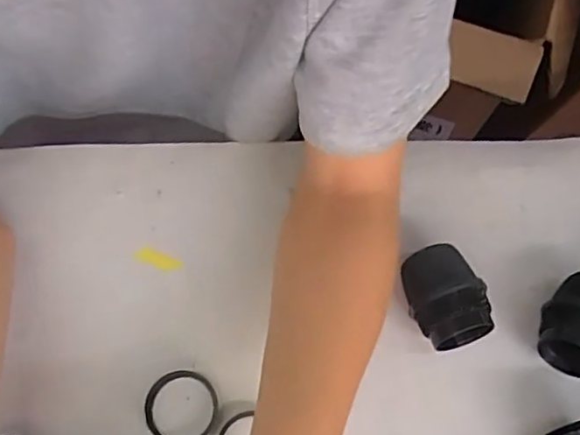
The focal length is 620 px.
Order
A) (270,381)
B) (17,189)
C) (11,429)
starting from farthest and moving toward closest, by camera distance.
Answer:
(17,189) → (11,429) → (270,381)

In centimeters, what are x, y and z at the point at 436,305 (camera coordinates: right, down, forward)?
(8.9, 5.4, 37.7)

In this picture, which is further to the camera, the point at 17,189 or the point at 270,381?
the point at 17,189

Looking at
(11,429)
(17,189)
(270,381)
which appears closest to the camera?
(270,381)

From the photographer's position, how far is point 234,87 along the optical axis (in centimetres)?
41.0

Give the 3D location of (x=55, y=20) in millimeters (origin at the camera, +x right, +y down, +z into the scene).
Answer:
(-134, -113, 356)

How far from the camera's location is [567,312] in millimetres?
379

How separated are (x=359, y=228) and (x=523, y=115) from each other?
618 mm

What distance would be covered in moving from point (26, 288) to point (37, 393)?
2.61 inches

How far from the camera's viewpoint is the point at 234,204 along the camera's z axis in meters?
0.430

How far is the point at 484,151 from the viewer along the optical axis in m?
0.447

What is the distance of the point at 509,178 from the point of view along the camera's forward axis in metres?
0.443

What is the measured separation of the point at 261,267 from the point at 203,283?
0.040 m

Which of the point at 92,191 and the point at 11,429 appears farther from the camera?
the point at 92,191

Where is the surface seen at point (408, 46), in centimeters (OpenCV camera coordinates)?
(5.8, -8.4, 30.6)

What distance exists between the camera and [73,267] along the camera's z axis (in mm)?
411

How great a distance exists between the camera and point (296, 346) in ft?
1.025

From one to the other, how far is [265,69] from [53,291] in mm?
199

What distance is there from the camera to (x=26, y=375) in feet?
1.266

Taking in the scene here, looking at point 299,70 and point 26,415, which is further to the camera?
point 26,415

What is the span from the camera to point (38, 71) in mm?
443

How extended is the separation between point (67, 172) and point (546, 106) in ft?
2.240

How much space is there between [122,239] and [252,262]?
0.089 metres
